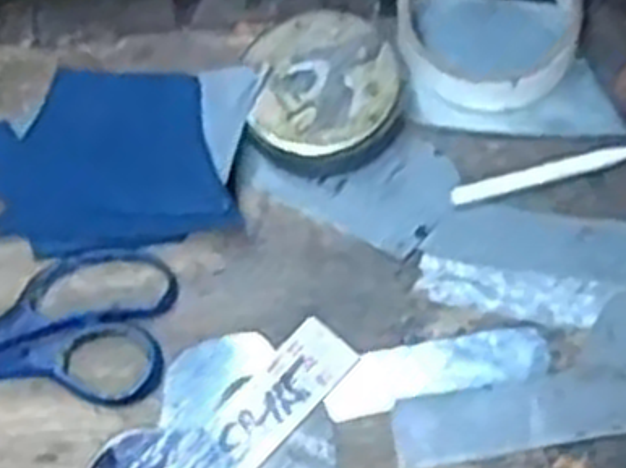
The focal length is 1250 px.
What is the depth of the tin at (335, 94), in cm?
57.6
